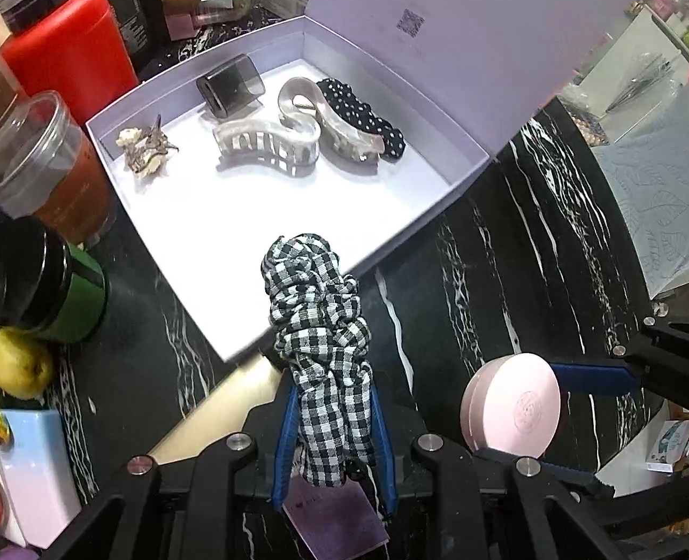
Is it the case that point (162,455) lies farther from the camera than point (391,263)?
no
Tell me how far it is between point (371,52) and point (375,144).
0.086 m
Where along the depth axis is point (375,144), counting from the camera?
0.225 m
